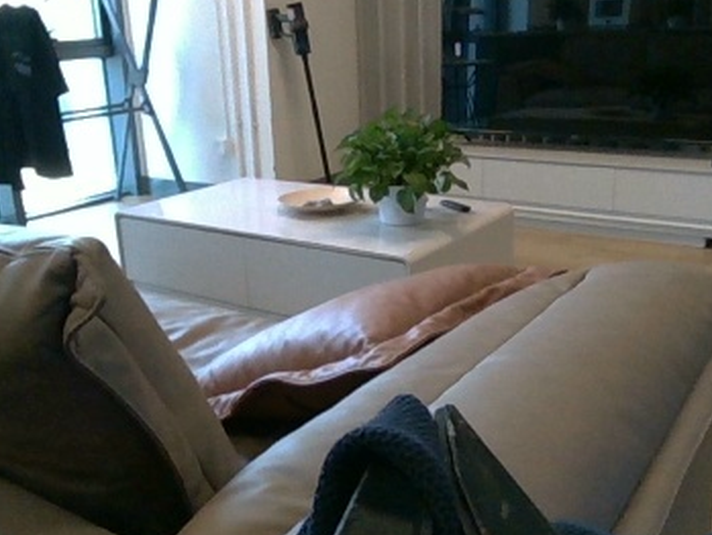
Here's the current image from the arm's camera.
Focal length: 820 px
- Let me know the depth of point (98, 425).
a: 60.6 cm b: 29.4 cm
- a
- Let me know the depth of point (88, 327).
a: 57.4 cm b: 27.1 cm c: 121.5 cm
- a
- Let me know the depth of point (686, 417).
a: 39.8 cm b: 83.7 cm
- b
- Let me know the depth of point (688, 393).
a: 86.7 cm b: 159.8 cm c: 294.6 cm
- a
- Let me know the depth of point (517, 327).
a: 236.9 cm b: 58.7 cm c: 148.8 cm d: 93.5 cm
- d
